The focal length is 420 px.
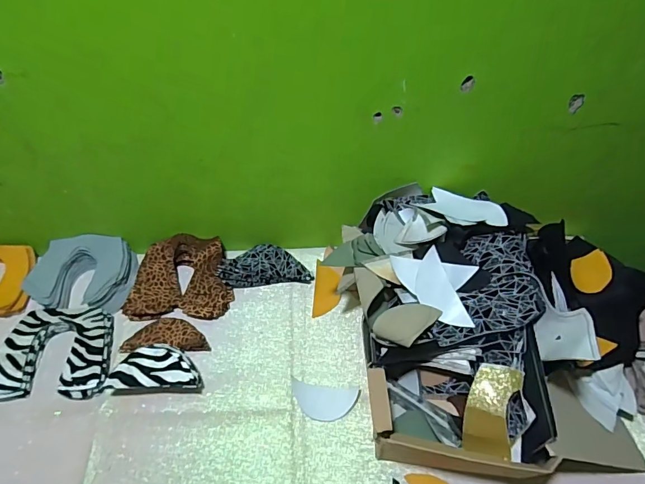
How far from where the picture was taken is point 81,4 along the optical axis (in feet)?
1.379

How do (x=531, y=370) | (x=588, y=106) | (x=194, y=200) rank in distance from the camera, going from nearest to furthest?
(x=531, y=370), (x=588, y=106), (x=194, y=200)

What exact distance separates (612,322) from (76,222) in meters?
0.796

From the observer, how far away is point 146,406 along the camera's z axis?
57.8 centimetres

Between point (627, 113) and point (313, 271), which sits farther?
point (313, 271)

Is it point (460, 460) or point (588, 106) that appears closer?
point (460, 460)

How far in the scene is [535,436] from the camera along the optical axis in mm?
457

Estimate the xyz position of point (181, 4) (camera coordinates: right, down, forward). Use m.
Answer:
(-0.148, -0.250, 0.445)

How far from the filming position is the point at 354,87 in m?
0.548

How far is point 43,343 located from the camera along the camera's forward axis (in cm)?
62.3

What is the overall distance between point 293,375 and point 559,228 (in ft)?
1.342

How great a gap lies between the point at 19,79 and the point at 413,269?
52.0 centimetres

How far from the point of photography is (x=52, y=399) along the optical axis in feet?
1.905

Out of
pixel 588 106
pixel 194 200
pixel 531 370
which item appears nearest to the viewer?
pixel 531 370

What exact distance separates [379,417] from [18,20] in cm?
56.3

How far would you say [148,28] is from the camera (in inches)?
17.60

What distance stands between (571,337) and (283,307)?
0.400 meters

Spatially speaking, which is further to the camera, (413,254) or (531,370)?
(413,254)

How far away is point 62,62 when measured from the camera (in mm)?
469

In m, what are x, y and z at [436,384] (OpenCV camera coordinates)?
(0.147, 0.184, 0.545)

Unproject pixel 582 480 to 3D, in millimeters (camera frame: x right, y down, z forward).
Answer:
(314, 289, 511)

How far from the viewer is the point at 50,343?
62.8 centimetres

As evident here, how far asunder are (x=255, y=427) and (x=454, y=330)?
0.290 metres
